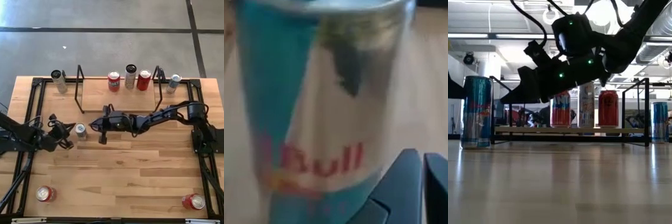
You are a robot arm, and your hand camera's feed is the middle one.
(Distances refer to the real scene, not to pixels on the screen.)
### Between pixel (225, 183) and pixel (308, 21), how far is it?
about 144 mm

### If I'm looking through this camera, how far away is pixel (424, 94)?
about 281 mm

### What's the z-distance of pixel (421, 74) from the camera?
about 300 mm

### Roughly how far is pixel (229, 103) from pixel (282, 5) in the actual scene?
about 176 mm

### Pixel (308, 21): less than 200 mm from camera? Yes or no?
yes

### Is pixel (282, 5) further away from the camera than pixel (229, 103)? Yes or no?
no

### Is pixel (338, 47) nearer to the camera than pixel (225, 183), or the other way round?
pixel (338, 47)

